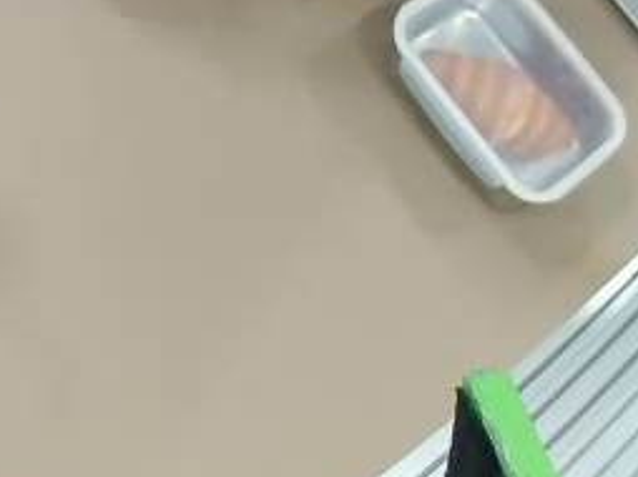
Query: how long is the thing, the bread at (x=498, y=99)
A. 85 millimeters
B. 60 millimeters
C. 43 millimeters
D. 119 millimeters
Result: D. 119 millimeters
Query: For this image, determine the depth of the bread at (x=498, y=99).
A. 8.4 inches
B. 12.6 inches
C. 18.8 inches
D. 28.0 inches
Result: D. 28.0 inches
